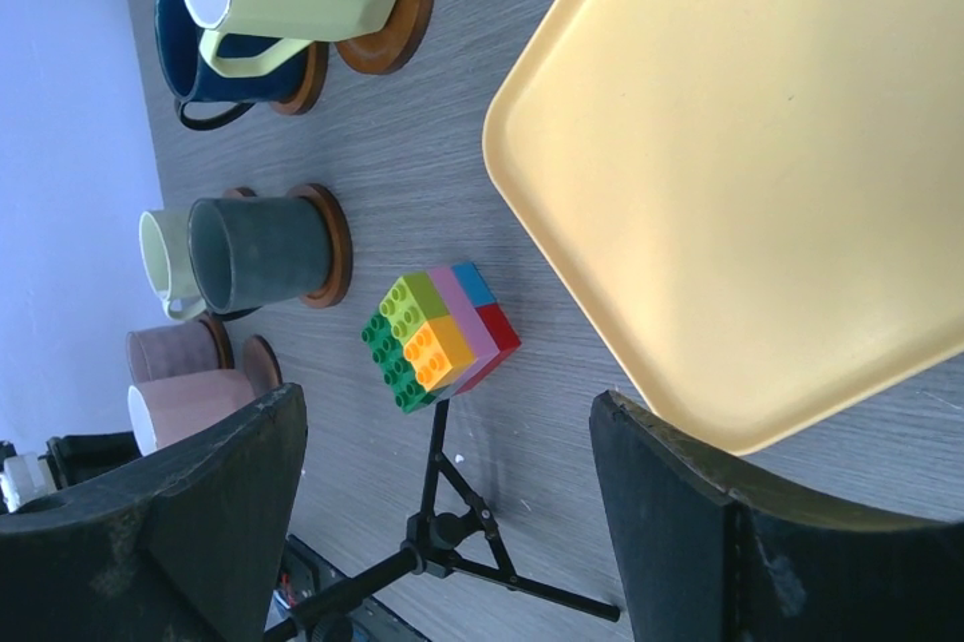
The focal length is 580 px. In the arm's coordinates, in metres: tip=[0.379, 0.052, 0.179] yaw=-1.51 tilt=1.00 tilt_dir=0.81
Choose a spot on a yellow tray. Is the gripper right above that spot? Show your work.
Yellow tray: pixel (759, 157)
Where the gripper would land: (716, 314)
Error right in the image ≈ 0.013 m
Error up in the image ≈ 0.067 m
Image right, in the arm's axes = (cos(yaw), sin(yaw)) = (cos(-1.51), sin(-1.51)) = (0.061, -0.998)
Image up, in the arm's axes = (-sin(yaw), cos(yaw)) = (0.998, 0.061)
Move = error right × image right + error up × image up = 0.013 × (0.061, -0.998) + 0.067 × (0.998, 0.061) = (0.068, -0.009) m
Goal = tip + move = (0.379, 0.052) + (0.068, -0.009) = (0.447, 0.043) m
Distance to move = √(0.068² + (-0.009)²) = 0.069 m
Lined up (within 0.02 m)? 0.069 ≥ 0.02, so no
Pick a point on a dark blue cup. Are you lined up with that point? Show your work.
Dark blue cup: pixel (196, 83)
Where the gripper would land: (716, 314)
Error right in the image ≈ -0.341 m
Error up in the image ≈ 0.135 m
Image right, in the arm's axes = (cos(yaw), sin(yaw)) = (cos(-1.51), sin(-1.51)) = (0.061, -0.998)
Image up, in the arm's axes = (-sin(yaw), cos(yaw)) = (0.998, 0.061)
Move = error right × image right + error up × image up = -0.341 × (0.061, -0.998) + 0.135 × (0.998, 0.061) = (0.114, 0.349) m
Goal = tip + move = (0.379, 0.052) + (0.114, 0.349) = (0.493, 0.401) m
Distance to move = √(0.114² + 0.349²) = 0.367 m
Lined up (within 0.02 m)? 0.367 ≥ 0.02, so no
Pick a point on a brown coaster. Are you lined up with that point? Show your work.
Brown coaster: pixel (297, 103)
Where the gripper would land: (716, 314)
Error right in the image ≈ -0.349 m
Error up in the image ≈ 0.130 m
Image right, in the arm's axes = (cos(yaw), sin(yaw)) = (cos(-1.51), sin(-1.51)) = (0.061, -0.998)
Image up, in the arm's axes = (-sin(yaw), cos(yaw)) = (0.998, 0.061)
Move = error right × image right + error up × image up = -0.349 × (0.061, -0.998) + 0.130 × (0.998, 0.061) = (0.108, 0.356) m
Goal = tip + move = (0.379, 0.052) + (0.108, 0.356) = (0.487, 0.408) m
Distance to move = √(0.108² + 0.356²) = 0.372 m
Lined up (within 0.02 m)? 0.372 ≥ 0.02, so no
